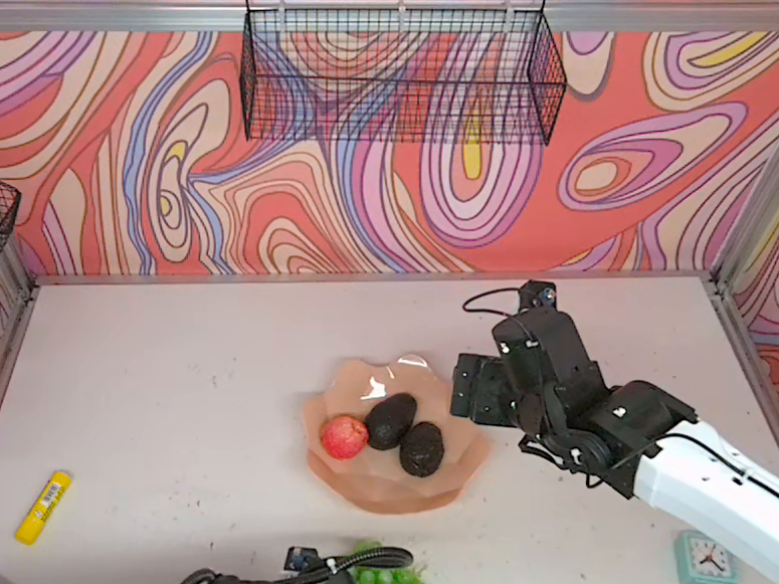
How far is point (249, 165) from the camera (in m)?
1.113
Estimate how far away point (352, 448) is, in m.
0.966
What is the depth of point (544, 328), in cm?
60.2
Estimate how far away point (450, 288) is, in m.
1.275
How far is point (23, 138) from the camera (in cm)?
106.2
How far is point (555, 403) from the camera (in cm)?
60.5
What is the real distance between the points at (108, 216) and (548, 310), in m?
0.794
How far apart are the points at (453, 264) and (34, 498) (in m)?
0.753
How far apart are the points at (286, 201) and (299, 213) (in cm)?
3.2
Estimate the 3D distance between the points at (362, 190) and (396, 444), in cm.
41.8
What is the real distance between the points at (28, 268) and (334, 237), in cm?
51.9
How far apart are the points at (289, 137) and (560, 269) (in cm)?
52.4
